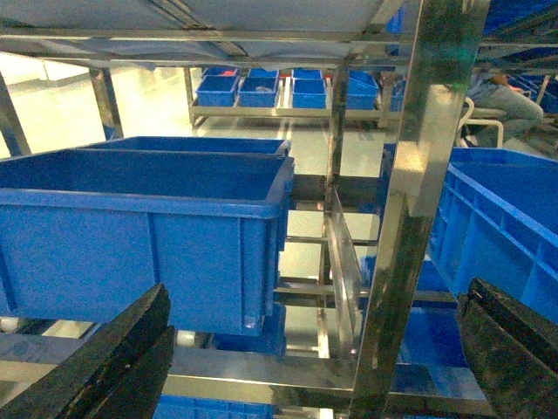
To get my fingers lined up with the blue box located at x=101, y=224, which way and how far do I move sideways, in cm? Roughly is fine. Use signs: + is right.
-21
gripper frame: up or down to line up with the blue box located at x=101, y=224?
down
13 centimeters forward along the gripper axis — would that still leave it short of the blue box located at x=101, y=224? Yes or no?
Yes
